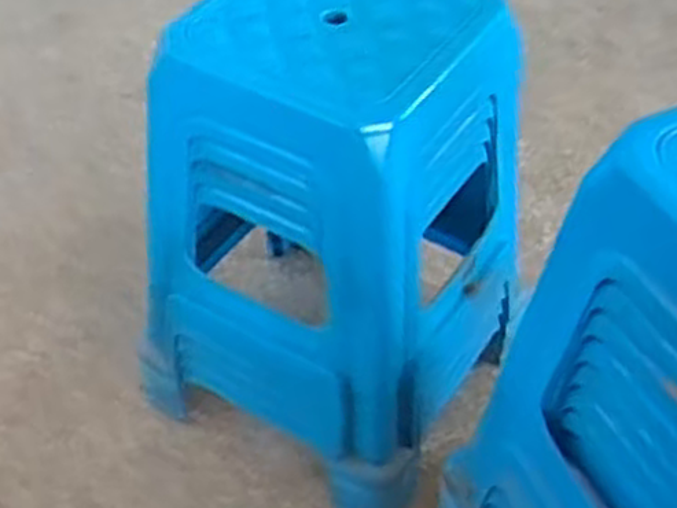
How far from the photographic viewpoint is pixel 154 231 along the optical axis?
117.2 cm

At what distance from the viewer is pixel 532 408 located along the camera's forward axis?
33.99 inches

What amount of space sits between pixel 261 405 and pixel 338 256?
28.3 cm

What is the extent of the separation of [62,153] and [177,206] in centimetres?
69.0

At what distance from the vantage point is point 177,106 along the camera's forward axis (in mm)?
1031

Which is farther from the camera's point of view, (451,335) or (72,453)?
(72,453)

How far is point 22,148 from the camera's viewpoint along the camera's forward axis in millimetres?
1746

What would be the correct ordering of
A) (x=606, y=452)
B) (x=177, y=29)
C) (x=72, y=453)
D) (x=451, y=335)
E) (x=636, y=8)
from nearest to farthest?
(x=606, y=452)
(x=177, y=29)
(x=451, y=335)
(x=72, y=453)
(x=636, y=8)

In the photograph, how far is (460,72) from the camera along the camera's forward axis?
100.4 cm

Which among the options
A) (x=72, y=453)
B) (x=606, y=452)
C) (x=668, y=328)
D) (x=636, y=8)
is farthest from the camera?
(x=636, y=8)

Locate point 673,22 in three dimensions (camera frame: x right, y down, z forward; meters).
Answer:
(0.600, -0.415, 1.897)

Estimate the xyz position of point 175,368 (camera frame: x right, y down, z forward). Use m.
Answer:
(-0.200, 0.141, 1.269)

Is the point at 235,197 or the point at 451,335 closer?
the point at 235,197

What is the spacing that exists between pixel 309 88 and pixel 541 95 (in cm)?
84.3

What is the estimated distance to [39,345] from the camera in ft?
4.778

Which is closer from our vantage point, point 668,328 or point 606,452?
point 668,328

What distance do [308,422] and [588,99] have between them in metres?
0.865

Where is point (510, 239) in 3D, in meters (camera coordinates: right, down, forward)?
(0.201, -0.017, 1.232)

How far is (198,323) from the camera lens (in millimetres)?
1173

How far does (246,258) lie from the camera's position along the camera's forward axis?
155.2 centimetres

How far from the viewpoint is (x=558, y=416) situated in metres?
0.839

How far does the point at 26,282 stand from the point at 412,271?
0.711 m

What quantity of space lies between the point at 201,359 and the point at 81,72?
85.4 cm
